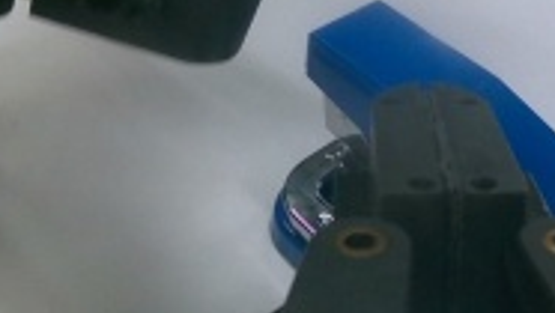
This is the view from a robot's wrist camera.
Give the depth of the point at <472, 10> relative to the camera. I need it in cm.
24.8cm.

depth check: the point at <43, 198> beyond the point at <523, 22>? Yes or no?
No.

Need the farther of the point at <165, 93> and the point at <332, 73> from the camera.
The point at <165, 93>.

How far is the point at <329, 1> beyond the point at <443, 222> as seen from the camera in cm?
19.4cm.

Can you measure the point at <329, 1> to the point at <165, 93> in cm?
8.0cm.

